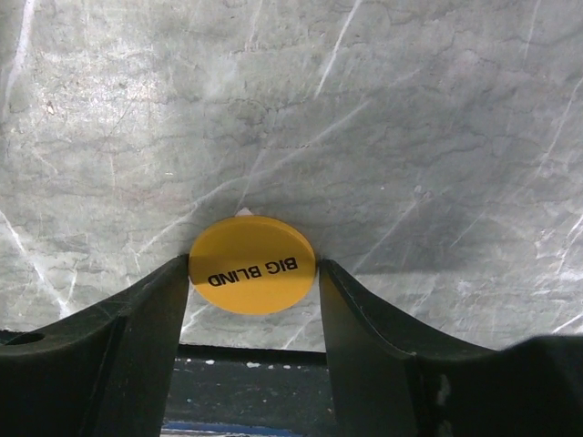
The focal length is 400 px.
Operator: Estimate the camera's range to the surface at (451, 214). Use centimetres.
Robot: 14.0 centimetres
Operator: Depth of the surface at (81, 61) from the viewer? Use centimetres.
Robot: 10.4 centimetres
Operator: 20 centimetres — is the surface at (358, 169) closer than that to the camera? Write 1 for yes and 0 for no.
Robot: 1
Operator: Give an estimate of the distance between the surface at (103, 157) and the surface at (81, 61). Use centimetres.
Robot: 2.9 centimetres
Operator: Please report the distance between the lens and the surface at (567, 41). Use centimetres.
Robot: 10.8 centimetres
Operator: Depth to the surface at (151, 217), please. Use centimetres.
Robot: 13.6 centimetres
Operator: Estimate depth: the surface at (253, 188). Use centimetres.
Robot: 13.0 centimetres
